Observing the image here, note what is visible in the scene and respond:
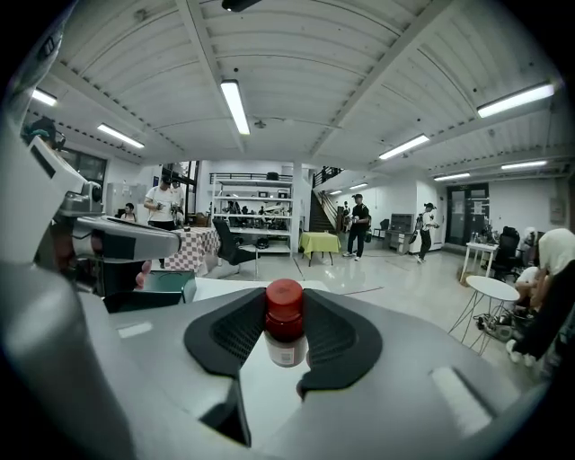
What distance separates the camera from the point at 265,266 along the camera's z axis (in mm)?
2716

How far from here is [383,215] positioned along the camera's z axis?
4.55 metres

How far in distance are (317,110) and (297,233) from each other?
9.312 feet

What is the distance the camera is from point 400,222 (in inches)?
151.99

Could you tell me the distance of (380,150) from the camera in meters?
2.88

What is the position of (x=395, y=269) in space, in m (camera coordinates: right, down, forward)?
(2.478, 0.995, 2.520)

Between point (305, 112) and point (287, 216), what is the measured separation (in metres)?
2.29

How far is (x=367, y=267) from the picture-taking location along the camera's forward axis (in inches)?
107.34

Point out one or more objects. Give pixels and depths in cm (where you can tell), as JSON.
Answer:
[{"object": "small bottle", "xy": [286, 336]}, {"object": "box", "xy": [165, 286], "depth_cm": 28.8}]

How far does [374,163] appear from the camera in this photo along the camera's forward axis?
3669 mm

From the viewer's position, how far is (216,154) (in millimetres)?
3487

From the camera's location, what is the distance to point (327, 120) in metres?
2.16

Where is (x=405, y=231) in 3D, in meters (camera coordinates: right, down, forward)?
(3.921, 0.203, 3.635)

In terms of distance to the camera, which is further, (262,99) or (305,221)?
(305,221)

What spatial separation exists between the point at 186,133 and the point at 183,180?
5.24 m

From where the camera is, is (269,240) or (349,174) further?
(349,174)

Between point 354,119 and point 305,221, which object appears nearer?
point 354,119

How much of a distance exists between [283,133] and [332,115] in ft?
3.85
